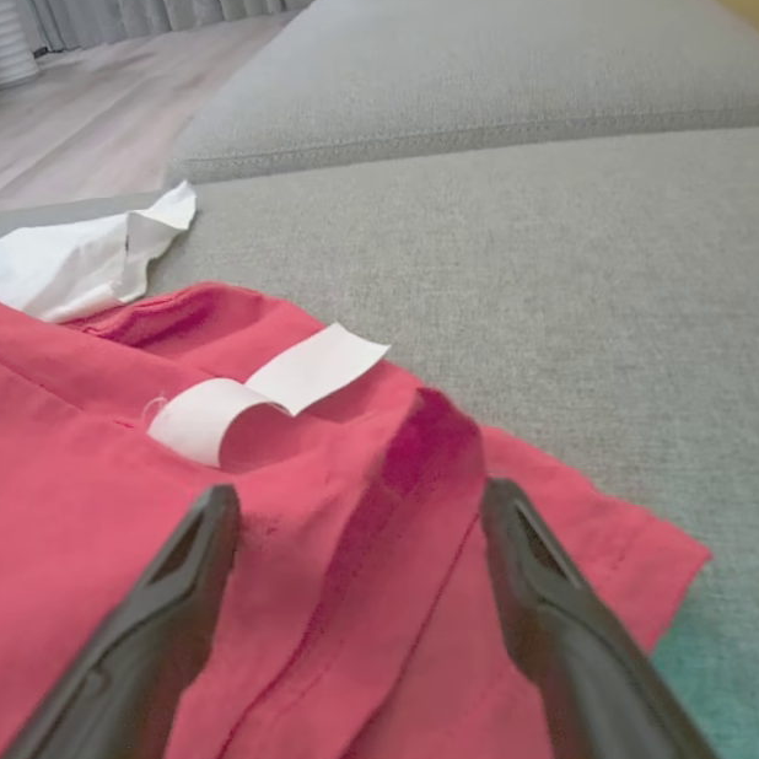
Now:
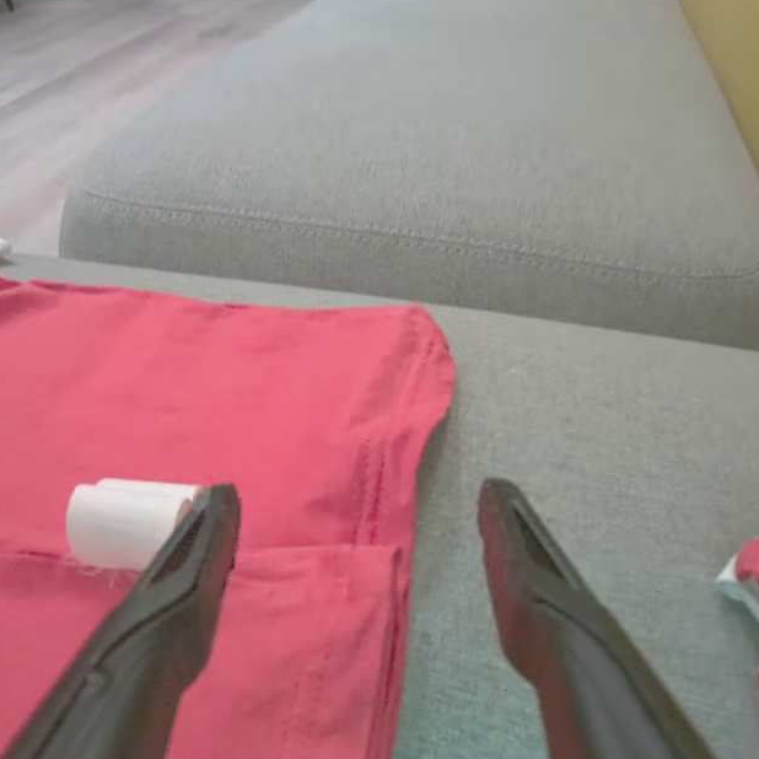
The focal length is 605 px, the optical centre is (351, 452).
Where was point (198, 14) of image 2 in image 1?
[167, 72]
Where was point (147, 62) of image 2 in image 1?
[134, 119]
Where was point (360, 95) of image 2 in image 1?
[405, 40]
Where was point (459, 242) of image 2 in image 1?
[539, 121]
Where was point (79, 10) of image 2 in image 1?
[54, 92]
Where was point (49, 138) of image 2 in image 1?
[65, 197]
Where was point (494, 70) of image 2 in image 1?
[511, 4]
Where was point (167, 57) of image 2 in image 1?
[152, 112]
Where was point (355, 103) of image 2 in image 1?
[405, 46]
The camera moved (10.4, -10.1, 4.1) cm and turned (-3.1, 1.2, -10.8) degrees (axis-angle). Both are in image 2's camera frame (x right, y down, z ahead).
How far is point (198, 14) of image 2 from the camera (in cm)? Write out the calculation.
In image 1: (167, 72)
Lens distortion: too large to triangulate
Depth by eye ≈ 223.6 cm
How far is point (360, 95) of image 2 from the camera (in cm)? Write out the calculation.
In image 1: (405, 40)
Lens distortion: small
Corrected for the turn = (405, 40) rotated by (3.1, -1.2, 10.8) degrees = (476, 9)
Parallax in x = 476 − 360 = 116 px
Pixels from centre = 476 − 351 = 125 px
Depth = (focal length × move right − pixels from centre × move ahead) ÷ parallax = (605 × 10.4 − 125 × 4.1) ÷ 116 = (6292 − 512.5) ÷ 116 = 5779.5 ÷ 116 = 49.8 cm
